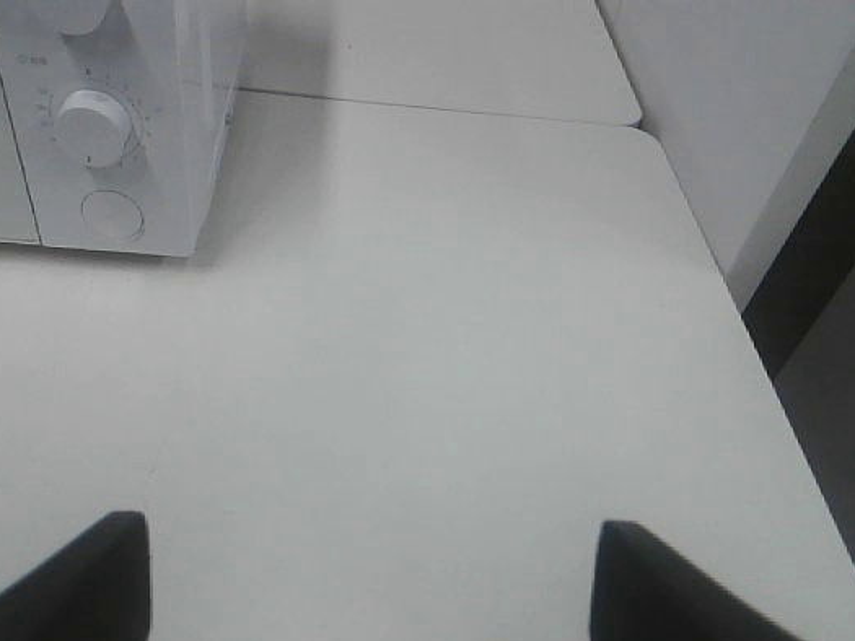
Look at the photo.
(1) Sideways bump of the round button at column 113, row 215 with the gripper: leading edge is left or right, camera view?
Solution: left
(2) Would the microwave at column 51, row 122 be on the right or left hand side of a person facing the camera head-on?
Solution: right
